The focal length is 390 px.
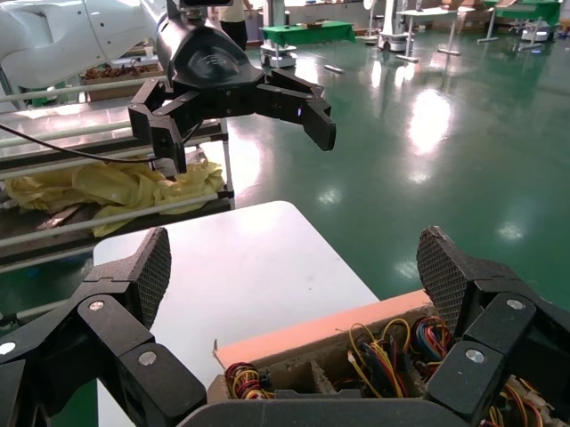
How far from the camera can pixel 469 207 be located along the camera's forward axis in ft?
8.189

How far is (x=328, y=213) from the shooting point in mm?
2433

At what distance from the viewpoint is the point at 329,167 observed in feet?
9.652

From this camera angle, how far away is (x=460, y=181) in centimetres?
279.1

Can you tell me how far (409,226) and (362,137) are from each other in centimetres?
132.4

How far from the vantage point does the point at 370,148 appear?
127.93 inches

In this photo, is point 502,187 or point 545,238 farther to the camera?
point 502,187

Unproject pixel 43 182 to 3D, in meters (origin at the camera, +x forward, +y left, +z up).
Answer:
(1.541, 0.993, 0.127)

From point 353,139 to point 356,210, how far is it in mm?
1128

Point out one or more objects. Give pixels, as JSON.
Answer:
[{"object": "white table", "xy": [243, 266]}, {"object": "rack", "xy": [69, 218]}]

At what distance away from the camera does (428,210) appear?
2465 mm

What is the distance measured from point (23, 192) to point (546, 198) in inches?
116.24

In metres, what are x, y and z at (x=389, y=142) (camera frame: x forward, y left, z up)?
(3.319, -0.876, 0.596)

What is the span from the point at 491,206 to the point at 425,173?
1.718 ft

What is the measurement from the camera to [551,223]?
7.718ft

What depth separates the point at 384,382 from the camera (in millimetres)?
415
